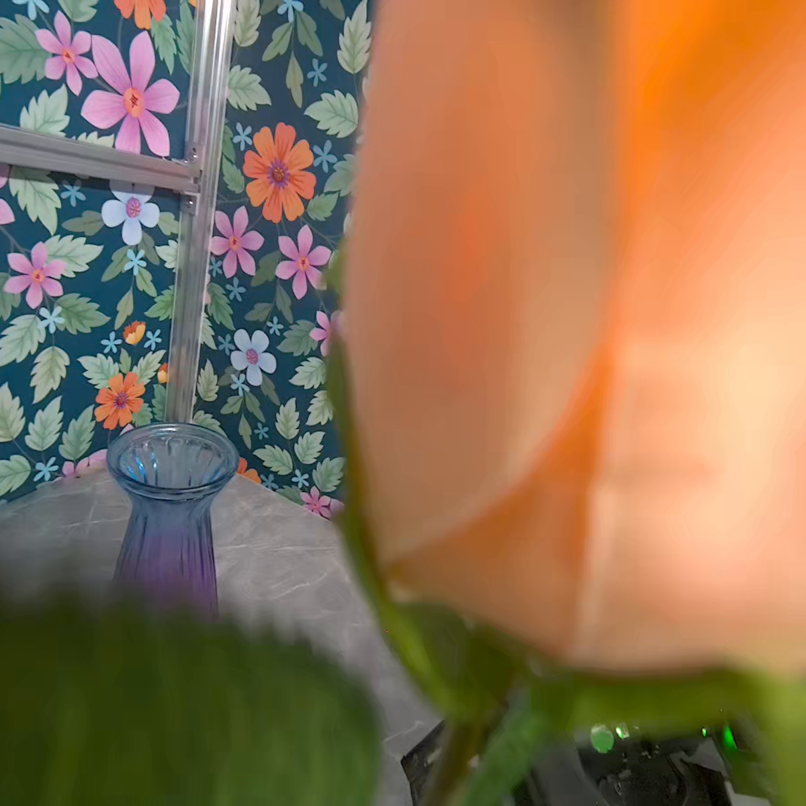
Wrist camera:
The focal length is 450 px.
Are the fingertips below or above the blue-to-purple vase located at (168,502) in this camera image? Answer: below
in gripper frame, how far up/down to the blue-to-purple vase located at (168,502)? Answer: 133 mm down
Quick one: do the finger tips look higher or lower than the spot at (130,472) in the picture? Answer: lower
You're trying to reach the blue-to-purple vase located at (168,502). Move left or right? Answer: left
